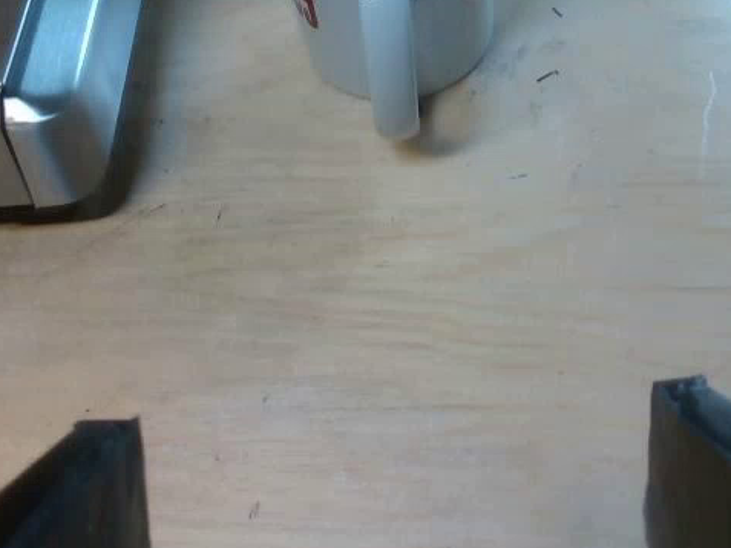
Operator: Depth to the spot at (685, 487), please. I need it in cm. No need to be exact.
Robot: roughly 10 centimetres
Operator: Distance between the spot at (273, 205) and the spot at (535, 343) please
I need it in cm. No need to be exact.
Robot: roughly 11 centimetres
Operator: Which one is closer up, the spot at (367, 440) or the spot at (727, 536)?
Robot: the spot at (727, 536)
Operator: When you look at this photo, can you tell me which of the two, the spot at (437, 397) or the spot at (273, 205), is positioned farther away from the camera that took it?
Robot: the spot at (273, 205)
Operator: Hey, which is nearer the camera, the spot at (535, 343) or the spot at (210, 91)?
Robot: the spot at (535, 343)
